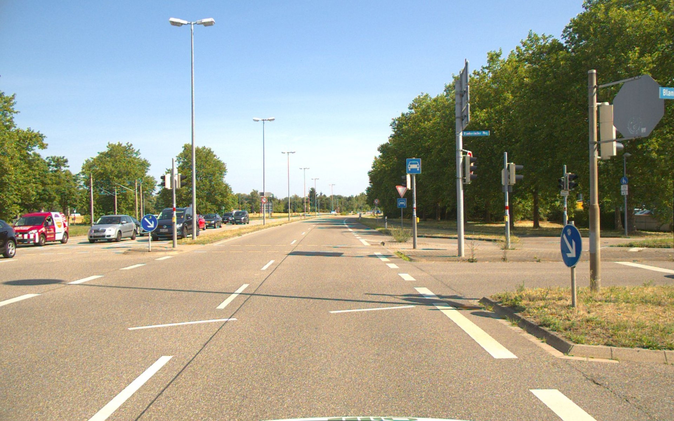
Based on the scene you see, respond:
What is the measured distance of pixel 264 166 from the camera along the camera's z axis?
56.7 meters

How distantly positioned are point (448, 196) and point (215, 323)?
47.2 metres

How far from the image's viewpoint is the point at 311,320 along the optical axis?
7.96 meters

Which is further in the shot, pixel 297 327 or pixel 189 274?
pixel 189 274

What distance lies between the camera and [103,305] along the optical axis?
30.6 ft

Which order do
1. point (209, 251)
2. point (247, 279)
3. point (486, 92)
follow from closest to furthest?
1. point (247, 279)
2. point (209, 251)
3. point (486, 92)

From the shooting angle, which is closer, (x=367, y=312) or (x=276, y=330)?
(x=276, y=330)

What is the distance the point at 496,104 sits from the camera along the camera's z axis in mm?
48336

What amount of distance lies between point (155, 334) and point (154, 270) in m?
8.09

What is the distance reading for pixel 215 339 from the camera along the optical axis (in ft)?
21.9

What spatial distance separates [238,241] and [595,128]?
21650 millimetres

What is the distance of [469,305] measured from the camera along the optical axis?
945 centimetres

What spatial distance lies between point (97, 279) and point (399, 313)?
7610 mm

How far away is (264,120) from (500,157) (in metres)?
23.5

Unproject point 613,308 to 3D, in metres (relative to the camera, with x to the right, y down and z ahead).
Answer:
(3.71, 1.33, 7.76)

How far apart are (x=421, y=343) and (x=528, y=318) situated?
1.89 metres

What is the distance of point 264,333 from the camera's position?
282 inches

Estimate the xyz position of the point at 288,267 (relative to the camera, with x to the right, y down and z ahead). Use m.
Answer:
(-1.47, 1.58, 15.49)

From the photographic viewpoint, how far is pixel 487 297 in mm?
9628

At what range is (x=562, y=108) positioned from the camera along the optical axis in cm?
3431

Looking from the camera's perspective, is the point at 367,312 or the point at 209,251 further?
the point at 209,251

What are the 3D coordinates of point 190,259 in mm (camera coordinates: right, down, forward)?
(-4882, 1606, 18222)

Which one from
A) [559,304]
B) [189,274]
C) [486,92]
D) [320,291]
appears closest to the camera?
[559,304]
